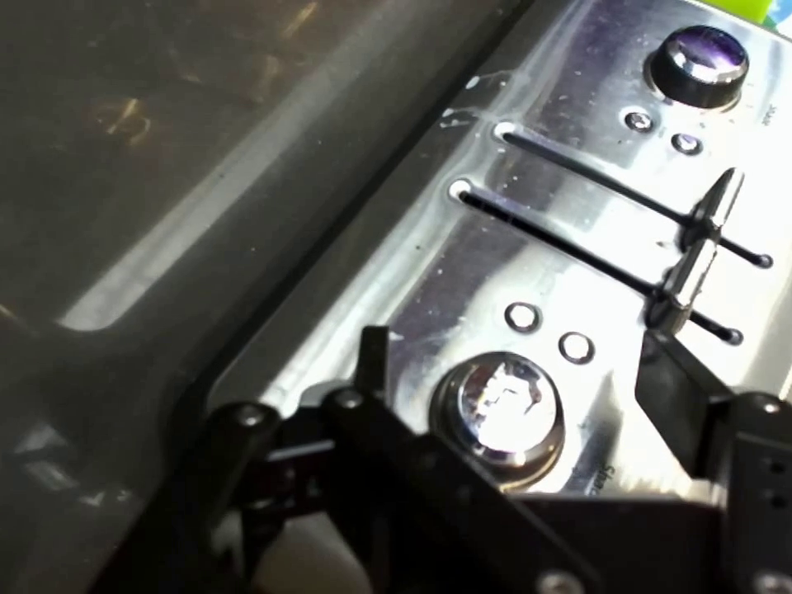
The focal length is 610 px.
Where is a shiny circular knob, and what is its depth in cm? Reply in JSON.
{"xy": [495, 411], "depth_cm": 17.3}
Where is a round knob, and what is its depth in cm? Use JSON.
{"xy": [700, 64], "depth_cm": 24.1}
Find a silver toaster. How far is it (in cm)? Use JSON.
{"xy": [660, 176], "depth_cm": 23.0}
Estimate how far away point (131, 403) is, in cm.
19.5
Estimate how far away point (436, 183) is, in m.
0.229
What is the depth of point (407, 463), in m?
0.094
